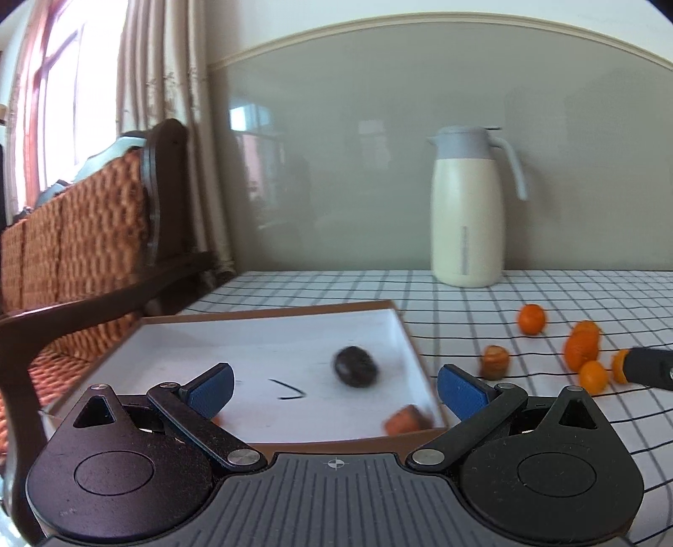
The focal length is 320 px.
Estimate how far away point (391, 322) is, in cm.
34.9
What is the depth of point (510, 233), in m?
0.567
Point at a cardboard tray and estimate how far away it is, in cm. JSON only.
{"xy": [274, 350], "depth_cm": 35.4}
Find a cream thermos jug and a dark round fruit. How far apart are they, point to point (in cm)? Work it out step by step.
Cream thermos jug: pixel (468, 209), depth ≈ 45.7 cm
Dark round fruit: pixel (356, 369), depth ≈ 27.3 cm
Gap in the image plane ≈ 27.6 cm
Depth gap = 45.7 − 27.3 = 18.4 cm
Distance = √(gap in the image plane² + depth gap²) = √(27.6² + 18.4²) = 33.2 cm
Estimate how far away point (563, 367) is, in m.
0.260
